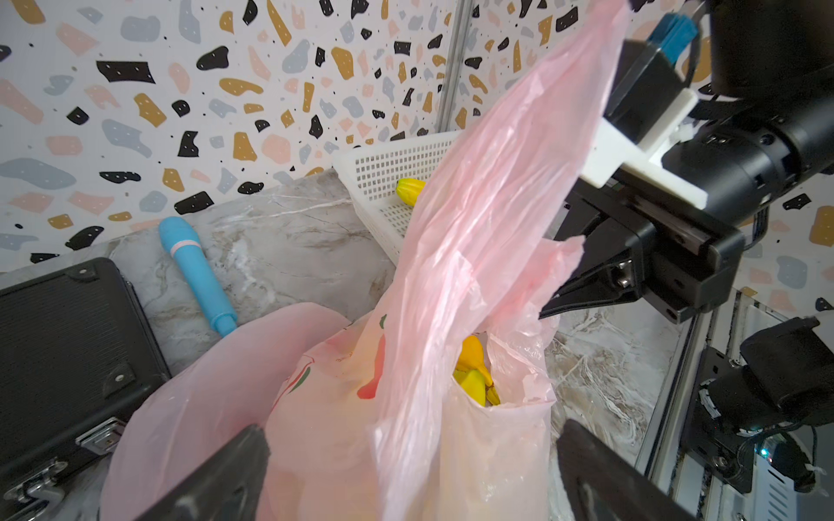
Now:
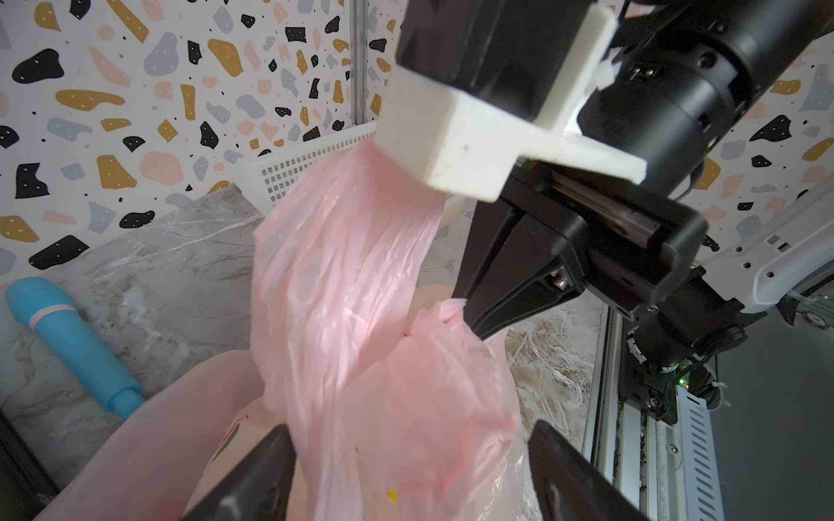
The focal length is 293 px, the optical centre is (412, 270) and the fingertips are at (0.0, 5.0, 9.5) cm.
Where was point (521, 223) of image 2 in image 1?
[604, 223]
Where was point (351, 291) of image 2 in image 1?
[467, 233]
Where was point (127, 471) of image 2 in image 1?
[226, 371]
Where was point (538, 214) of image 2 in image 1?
[619, 218]
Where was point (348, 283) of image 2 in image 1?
[469, 225]
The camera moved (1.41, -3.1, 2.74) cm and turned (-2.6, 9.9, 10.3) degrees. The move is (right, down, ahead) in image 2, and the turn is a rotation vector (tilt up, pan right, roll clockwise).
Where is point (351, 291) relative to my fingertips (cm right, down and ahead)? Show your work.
Match in image 1: (467, 233)
Lens distortion: small
Without the rotation = (467, 233) rotated by (2.6, -9.9, -10.3) degrees = (408, 215)
Shift in y = 215 - 291 = -76 px
Pixels from centre = 215 - 270 = -55 px
Depth = (focal length · move down - pixels from centre · move ahead) / shift = (293 · (-3.1) - (-55) · 2.74) / (-76) = (-908.3 - (-150.7)) / (-76) = -757.6 / (-76) = 10.0 cm
Right of the camera = (x - centre x) · depth / focal length = (351 - 412) · 10.0 / 293 = -2.1 cm
Down from the camera = (y - centre y) · depth / focal length = (291 - 270) · 10.0 / 293 = 0.7 cm
Offset = (right, down, depth) - fingertips = (-2.1, 0.7, 10.0) - (0.0, 5.0, 9.5) = (-2.1, -4.3, 0.5) cm
If I closed now, would that point be between the fingertips? no
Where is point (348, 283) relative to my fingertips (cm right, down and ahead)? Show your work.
Match in image 1: (469, 225)
Lens distortion: small
Without the rotation = (469, 225) rotated by (2.6, -9.9, -10.3) degrees = (408, 207)
Shift in y = 207 - 283 = -76 px
Pixels from centre = 207 - 270 = -63 px
Depth = (focal length · move down - pixels from centre · move ahead) / shift = (293 · (-3.1) - (-63) · 2.74) / (-76) = (-908.3 - (-172.62)) / (-76) = -735.68 / (-76) = 9.7 cm
Right of the camera = (x - centre x) · depth / focal length = (348 - 412) · 9.7 / 293 = -2.1 cm
Down from the camera = (y - centre y) · depth / focal length = (283 - 270) · 9.7 / 293 = 0.4 cm
Offset = (right, down, depth) - fingertips = (-2.1, 0.4, 9.7) - (0.0, 5.0, 9.5) = (-2.1, -4.6, 0.2) cm
If I closed now, would that point be between the fingertips? no
